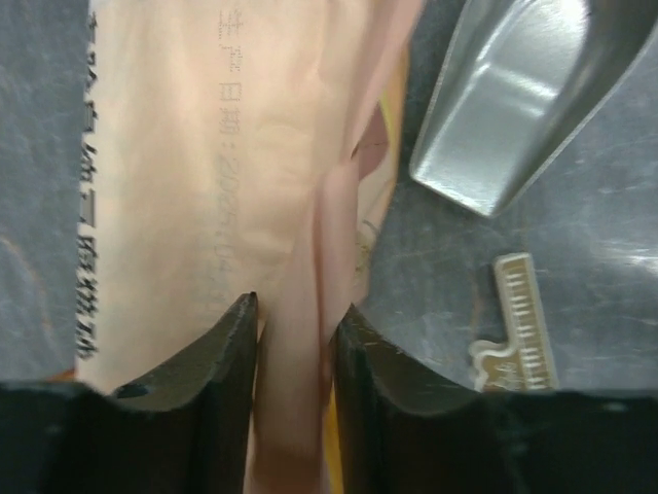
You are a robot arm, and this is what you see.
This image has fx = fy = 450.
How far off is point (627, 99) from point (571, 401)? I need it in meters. 0.262 meters.
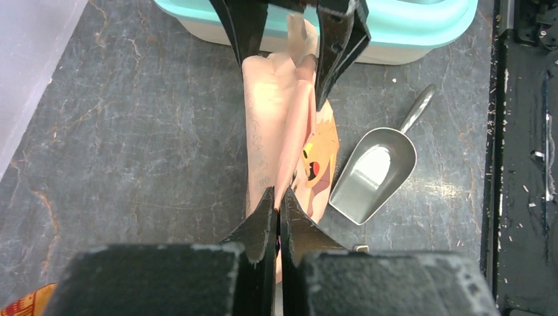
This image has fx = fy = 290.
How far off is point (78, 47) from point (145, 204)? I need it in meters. 0.305 meters.
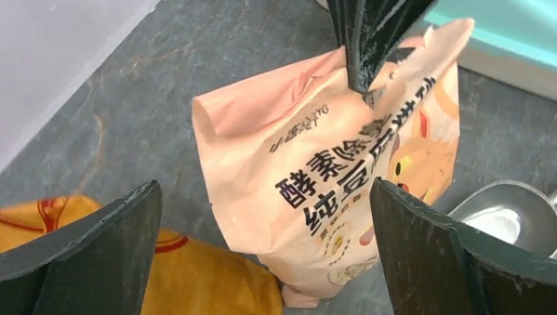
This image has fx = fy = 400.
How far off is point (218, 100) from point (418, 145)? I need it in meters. 0.200 meters.
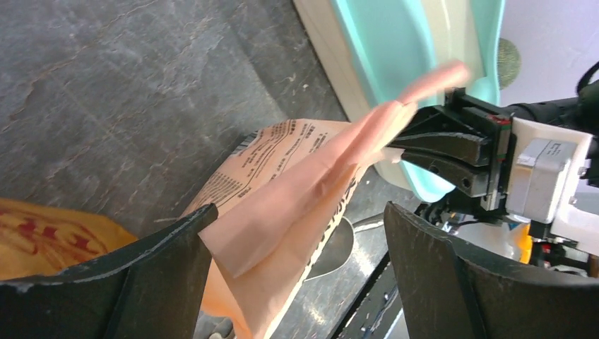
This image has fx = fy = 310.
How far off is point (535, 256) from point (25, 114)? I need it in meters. 1.295 meters.
